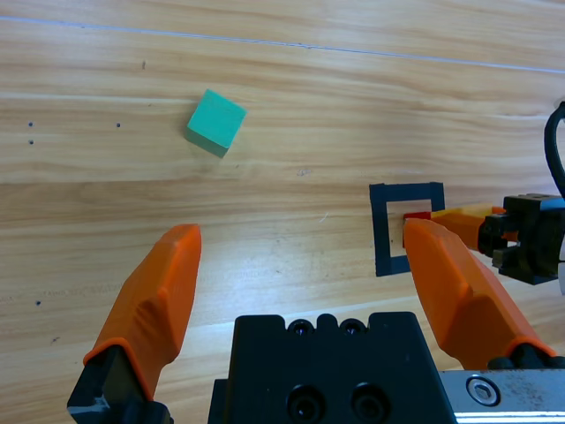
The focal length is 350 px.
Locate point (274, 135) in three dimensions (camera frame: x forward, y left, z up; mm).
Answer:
(361, 7, 82)

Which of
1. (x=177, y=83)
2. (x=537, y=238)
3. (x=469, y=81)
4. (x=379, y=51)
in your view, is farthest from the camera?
(x=469, y=81)

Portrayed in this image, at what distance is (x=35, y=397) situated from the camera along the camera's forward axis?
285mm

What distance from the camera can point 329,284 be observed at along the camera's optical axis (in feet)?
1.209

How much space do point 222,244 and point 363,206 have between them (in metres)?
0.160

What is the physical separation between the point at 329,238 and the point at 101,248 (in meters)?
0.221

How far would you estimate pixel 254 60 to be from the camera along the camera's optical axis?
0.359m

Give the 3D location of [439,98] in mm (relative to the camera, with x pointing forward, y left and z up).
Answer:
(426, -195, 144)

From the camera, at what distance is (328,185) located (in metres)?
0.375

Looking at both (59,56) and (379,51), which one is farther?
(379,51)

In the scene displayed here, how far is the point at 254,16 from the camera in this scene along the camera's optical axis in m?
0.362

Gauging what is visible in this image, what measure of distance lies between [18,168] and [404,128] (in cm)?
39.1

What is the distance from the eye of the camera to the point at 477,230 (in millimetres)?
305

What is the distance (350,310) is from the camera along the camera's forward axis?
374 millimetres

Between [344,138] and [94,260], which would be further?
[344,138]

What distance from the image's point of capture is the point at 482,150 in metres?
0.441

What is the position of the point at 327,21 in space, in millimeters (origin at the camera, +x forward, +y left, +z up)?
(387, -51, 217)

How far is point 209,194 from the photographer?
337mm

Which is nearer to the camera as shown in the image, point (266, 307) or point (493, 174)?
point (266, 307)

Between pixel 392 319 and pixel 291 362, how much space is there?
0.026 meters

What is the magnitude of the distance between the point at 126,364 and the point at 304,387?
0.043 m

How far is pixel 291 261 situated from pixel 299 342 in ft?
0.931

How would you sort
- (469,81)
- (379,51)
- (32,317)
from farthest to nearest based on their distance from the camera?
1. (469,81)
2. (379,51)
3. (32,317)
